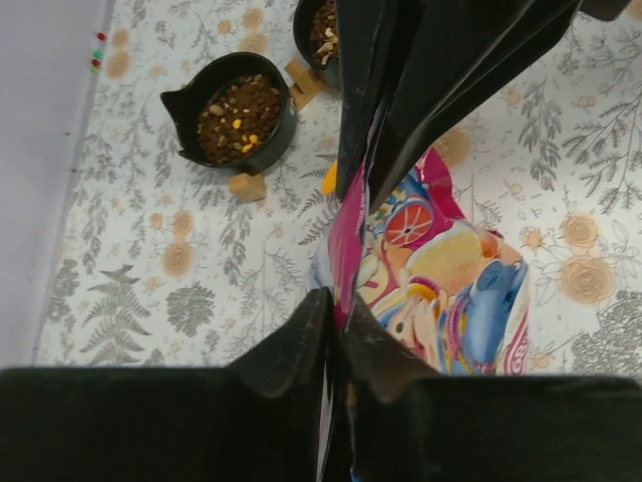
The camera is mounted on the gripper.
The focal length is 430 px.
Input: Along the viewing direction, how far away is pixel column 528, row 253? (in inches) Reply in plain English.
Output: Pixel column 528, row 253 has a depth from the camera of 14.6 inches.
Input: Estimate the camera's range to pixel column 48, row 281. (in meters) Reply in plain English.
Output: From where the picture was taken, pixel column 48, row 281 is about 0.559 meters away.
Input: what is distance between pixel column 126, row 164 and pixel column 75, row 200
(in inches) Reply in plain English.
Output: The vector from pixel column 126, row 164 to pixel column 75, row 200 has a length of 3.4 inches.
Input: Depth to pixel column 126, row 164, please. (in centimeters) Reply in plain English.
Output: In camera coordinates, pixel column 126, row 164 has a depth of 55.1 centimeters.
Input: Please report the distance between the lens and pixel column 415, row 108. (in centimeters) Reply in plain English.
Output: Pixel column 415, row 108 sits 9.6 centimeters from the camera.
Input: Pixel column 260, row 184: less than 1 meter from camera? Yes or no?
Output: Yes
